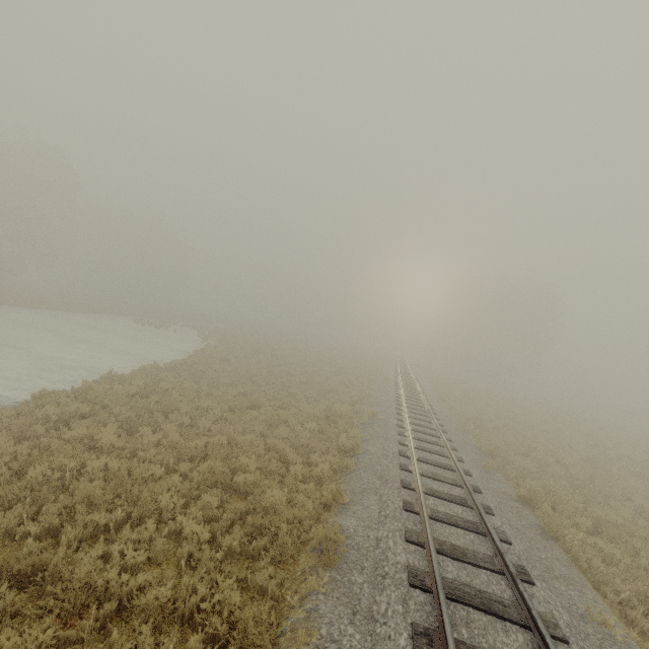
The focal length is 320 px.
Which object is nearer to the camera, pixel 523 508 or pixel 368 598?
pixel 368 598

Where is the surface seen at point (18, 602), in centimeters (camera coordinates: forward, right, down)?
(463, -436, 397)

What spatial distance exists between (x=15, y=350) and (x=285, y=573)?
20.5m

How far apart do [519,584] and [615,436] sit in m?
31.1

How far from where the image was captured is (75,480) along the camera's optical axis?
725cm

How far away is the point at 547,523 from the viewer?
8.82 meters

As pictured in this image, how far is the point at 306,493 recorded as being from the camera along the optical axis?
8.41 m

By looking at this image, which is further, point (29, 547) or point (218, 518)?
point (218, 518)

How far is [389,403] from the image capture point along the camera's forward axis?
20.3 metres

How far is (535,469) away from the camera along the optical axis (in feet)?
49.4

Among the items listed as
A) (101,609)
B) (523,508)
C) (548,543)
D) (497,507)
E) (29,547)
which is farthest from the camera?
(523,508)

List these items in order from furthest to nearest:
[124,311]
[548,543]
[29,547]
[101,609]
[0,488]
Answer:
[124,311] > [548,543] > [0,488] > [29,547] > [101,609]

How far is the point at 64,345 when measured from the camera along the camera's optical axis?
70.2 feet

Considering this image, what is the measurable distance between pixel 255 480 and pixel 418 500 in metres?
4.31

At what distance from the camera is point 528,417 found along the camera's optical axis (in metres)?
28.5

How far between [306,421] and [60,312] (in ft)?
104

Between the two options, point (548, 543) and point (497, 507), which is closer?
point (548, 543)

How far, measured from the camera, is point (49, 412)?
370 inches

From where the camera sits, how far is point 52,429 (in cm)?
933

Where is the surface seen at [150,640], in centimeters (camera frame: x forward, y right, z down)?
(405, -217, 394)
